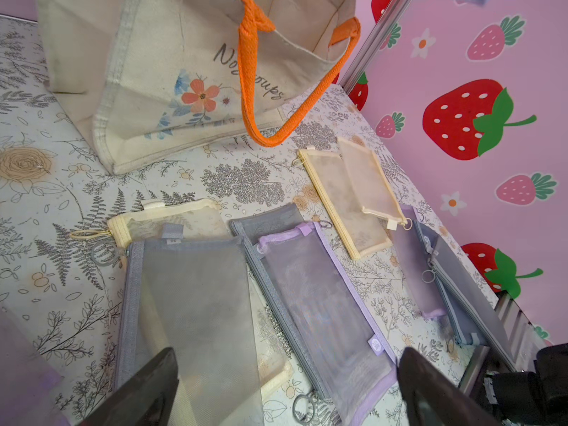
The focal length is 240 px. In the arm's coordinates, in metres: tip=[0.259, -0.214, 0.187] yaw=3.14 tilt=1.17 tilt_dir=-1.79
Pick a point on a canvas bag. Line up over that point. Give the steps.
Canvas bag: at (163, 80)
Spot straight below the gripper: (208, 389)
Offset right in the picture ~ -0.111 m
Offset up in the picture ~ 0.229 m
Picture right, in the arm's axes = (cos(yaw), sin(yaw)) = (cos(3.14), sin(3.14)) = (-1.000, 0.002)
Picture up, in the arm's axes = (-sin(yaw), cos(yaw)) = (-0.002, -1.000)
Move = offset right * picture right + offset up * picture up = -0.111 * (-1.000, 0.002) + 0.229 * (-0.002, -1.000) = (0.111, -0.229) m
Target = tip + move = (0.259, -0.214) + (0.111, -0.229) = (0.370, -0.443) m
Length of the move = sqrt(0.111**2 + (-0.229)**2) = 0.254 m
Lined up to begin with (within 0.02 m)? 0.254 >= 0.02, so no
